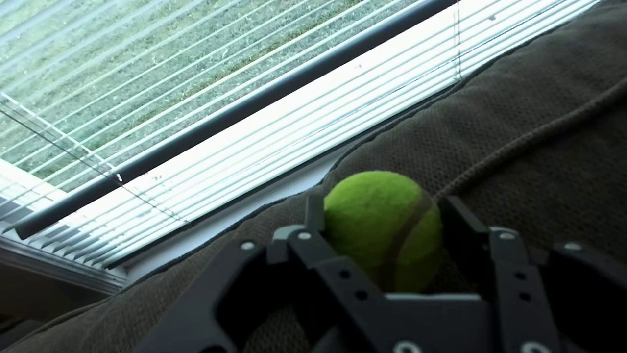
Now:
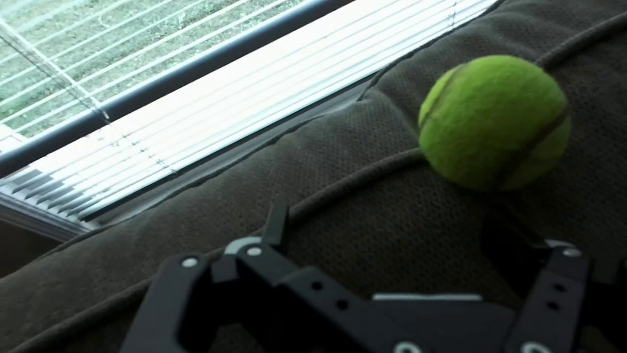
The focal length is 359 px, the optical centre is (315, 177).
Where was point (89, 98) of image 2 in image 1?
[104, 164]
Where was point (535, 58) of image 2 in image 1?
[472, 163]
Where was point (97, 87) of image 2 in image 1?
[112, 154]
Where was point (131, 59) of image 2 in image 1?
[139, 128]
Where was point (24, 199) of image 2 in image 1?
[53, 251]
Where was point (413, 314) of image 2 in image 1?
on the gripper
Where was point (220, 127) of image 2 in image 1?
[229, 181]
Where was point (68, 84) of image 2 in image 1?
[84, 154]
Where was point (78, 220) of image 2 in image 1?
[103, 268]
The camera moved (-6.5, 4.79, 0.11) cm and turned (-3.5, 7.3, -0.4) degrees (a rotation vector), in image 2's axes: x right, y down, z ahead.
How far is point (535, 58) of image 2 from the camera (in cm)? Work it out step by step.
Match in image 1: (472, 163)
Lens distortion: small
Without the rotation = (472, 163) rotated by (3.5, -7.3, 0.4) degrees = (421, 143)
Shift in x = 421 - 535 = -114 px
Pixels from centre = 421 - 315 = 106 px
Depth = (focal length * move right - pixels from centre * move ahead) / shift = (359 * (-6.5) - 106 * 0.11) / (-114) = (-2333.5 - 11.66) / (-114) = -2345.16 / (-114) = 20.6 cm
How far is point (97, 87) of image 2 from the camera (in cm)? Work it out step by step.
Match in image 1: (112, 154)
Lens distortion: small
Without the rotation = (112, 154) rotated by (3.5, -7.3, 0.4) degrees = (45, 127)
Shift in x = 45 - 97 = -52 px
Pixels from centre = 45 - 315 = -270 px
Depth = (focal length * move right - pixels from centre * move ahead) / shift = (359 * (-6.5) - (-270) * 0.11) / (-52) = (-2333.5 - (-29.7)) / (-52) = -2303.8 / (-52) = 44.3 cm
